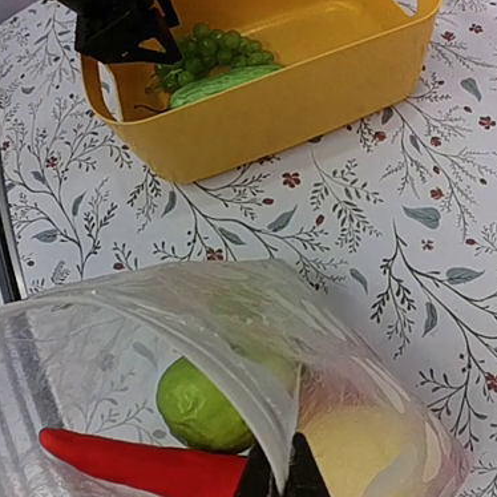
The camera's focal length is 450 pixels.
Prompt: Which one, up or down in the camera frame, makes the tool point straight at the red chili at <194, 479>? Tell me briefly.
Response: Needs to go down.

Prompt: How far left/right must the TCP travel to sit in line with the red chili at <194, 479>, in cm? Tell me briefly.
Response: Best guess: 2.7 cm to the left.

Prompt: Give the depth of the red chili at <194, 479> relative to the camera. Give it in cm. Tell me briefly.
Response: It's roughly 12.9 cm from the lens.

